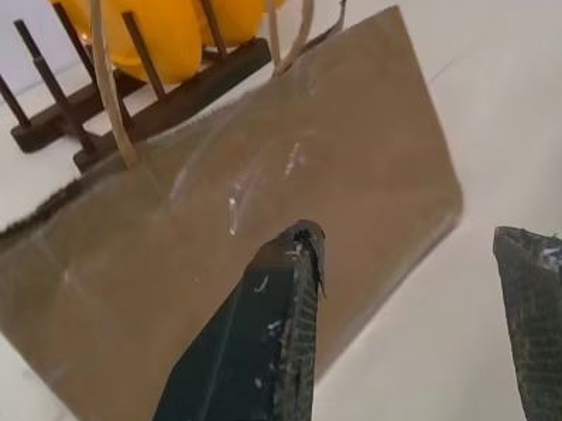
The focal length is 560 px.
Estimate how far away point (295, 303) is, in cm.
7.3
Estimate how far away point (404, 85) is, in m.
0.265
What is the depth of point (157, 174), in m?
0.196
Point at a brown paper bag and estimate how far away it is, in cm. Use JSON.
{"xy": [102, 284], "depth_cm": 18.4}
